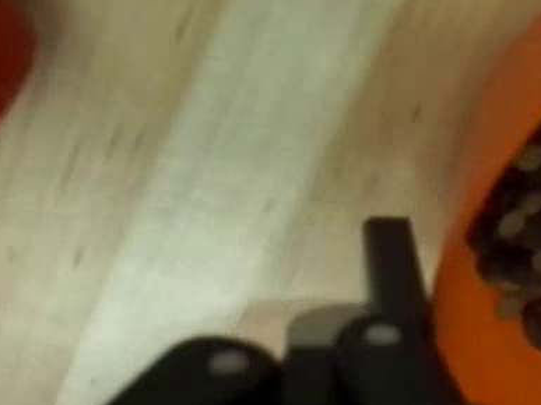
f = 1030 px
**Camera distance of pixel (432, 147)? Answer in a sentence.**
The distance between the lens and pixel (432, 147) is 18.3 cm.

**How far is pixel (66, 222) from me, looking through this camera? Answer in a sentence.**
From the viewpoint of this photo, pixel (66, 222) is 19.2 cm away.

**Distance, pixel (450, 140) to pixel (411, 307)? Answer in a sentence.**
Between pixel (450, 140) and pixel (411, 307), the distance is 5.6 cm.

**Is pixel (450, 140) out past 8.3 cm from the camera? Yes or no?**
Yes

